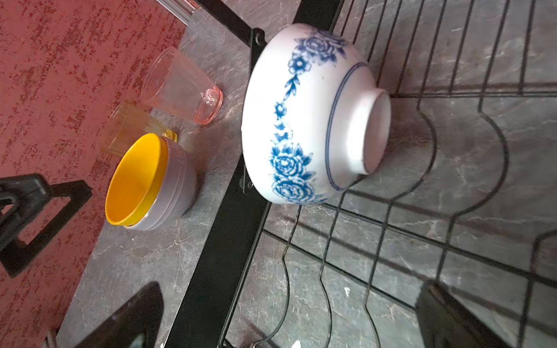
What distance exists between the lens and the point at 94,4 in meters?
0.536

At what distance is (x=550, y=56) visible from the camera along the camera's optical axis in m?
0.154

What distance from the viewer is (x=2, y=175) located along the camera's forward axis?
48.2 cm

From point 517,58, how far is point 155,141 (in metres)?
0.364

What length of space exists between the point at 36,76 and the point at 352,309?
25.36 inches

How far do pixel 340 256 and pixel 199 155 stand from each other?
270 mm

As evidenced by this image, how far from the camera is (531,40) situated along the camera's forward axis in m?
0.162

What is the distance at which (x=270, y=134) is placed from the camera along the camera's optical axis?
0.136 m

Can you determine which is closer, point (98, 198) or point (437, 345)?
point (437, 345)

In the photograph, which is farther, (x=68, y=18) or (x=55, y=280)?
(x=55, y=280)

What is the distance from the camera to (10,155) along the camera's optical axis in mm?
486

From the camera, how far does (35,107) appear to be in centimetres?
49.8

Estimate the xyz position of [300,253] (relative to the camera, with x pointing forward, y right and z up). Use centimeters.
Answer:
(23.5, 2.0, -6.4)

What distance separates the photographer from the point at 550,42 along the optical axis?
155 mm

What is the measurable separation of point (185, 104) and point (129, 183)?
12.6cm

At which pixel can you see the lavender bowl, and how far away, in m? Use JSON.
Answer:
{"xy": [181, 186], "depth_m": 0.323}

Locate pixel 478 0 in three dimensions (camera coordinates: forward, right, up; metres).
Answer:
(0.189, 0.157, 0.127)

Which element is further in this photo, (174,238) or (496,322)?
(174,238)
